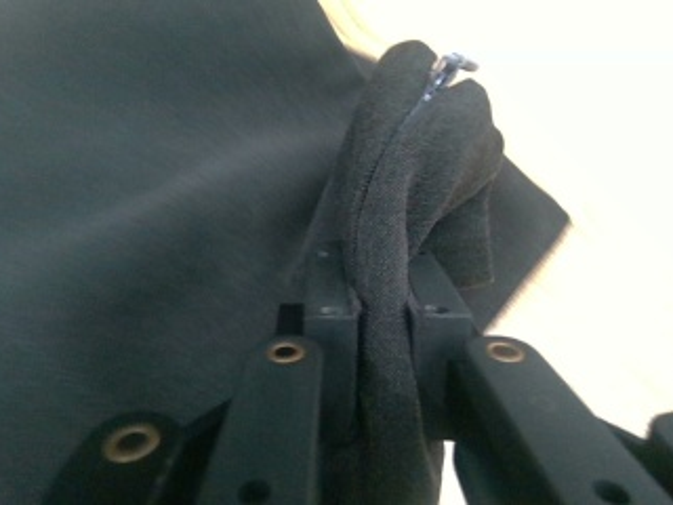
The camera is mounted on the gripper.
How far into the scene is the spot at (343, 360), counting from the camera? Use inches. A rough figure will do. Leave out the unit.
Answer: 3
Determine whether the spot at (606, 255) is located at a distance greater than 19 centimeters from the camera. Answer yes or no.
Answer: No
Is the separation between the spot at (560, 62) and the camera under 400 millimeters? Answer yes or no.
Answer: Yes
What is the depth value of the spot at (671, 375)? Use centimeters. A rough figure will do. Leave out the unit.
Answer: 13
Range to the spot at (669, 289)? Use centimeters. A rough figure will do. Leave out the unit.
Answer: 14
